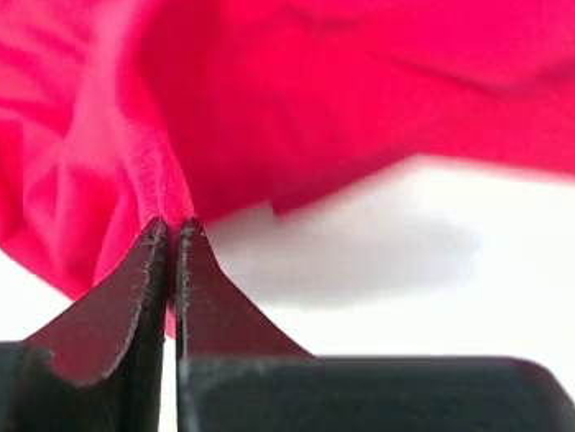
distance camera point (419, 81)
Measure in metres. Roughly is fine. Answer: About 0.25 m
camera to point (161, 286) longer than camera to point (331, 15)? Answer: No
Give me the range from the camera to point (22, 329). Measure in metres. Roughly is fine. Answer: About 0.34 m
